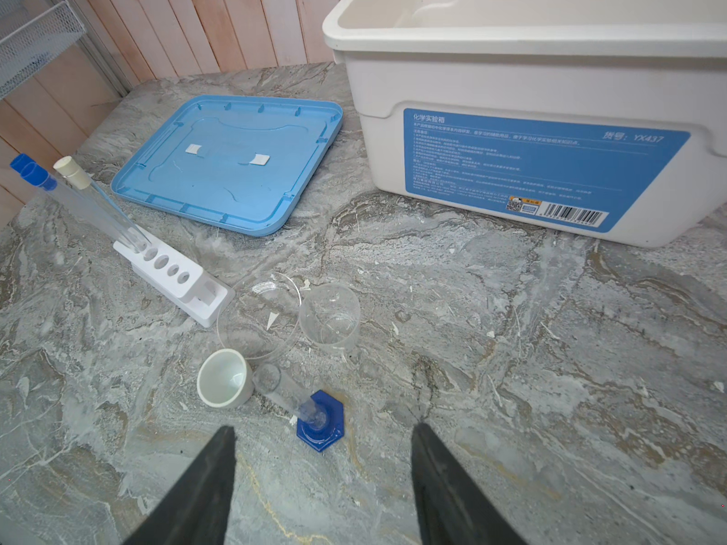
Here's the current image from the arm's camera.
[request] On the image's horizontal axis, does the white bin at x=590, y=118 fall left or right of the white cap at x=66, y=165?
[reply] right
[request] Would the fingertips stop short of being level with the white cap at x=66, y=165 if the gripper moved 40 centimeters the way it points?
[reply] no
